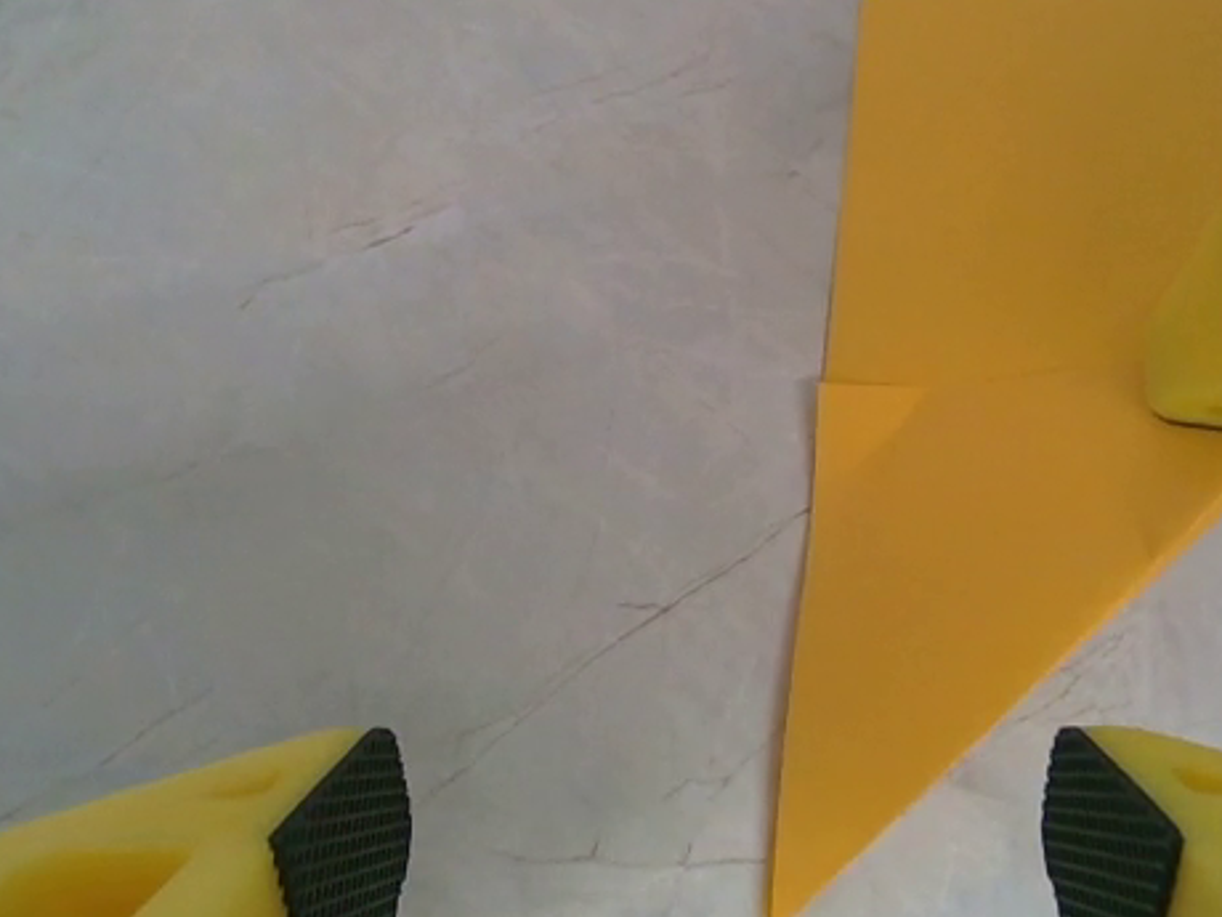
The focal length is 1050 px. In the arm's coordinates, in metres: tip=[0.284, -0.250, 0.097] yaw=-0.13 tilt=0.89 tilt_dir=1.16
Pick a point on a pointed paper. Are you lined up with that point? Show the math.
Pointed paper: at (1021, 439)
Going straight down, the gripper lands at: (560, 798)
Offset right in the image ≈ 0.075 m
Offset up in the image ≈ 0.058 m
Image right, in the arm's axes = (cos(yaw), sin(yaw)) = (cos(-0.13), sin(-0.13)) = (0.992, -0.130)
Image up, in the arm's axes = (-sin(yaw), cos(yaw)) = (0.130, 0.992)
Move = offset right * image right + offset up * image up = 0.075 * (0.992, -0.130) + 0.058 * (0.130, 0.992) = (0.082, 0.048) m
New position = tip + move = (0.284, -0.250) + (0.082, 0.048) = (0.366, -0.202) m
Distance to move = sqrt(0.082^2 + 0.048^2) = 0.095 m
Lined up (within 0.02 m)? 0.095 >= 0.02, so no
